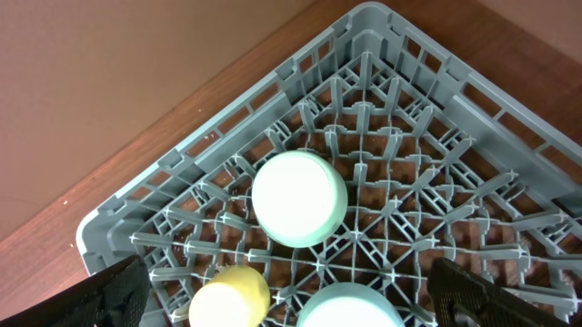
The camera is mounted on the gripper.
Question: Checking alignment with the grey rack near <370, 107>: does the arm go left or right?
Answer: right

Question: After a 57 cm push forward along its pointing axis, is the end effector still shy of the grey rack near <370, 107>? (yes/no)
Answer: No.

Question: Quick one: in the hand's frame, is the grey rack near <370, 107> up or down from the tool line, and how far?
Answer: 3.0 cm down.

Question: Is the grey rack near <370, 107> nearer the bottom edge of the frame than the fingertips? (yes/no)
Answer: No.

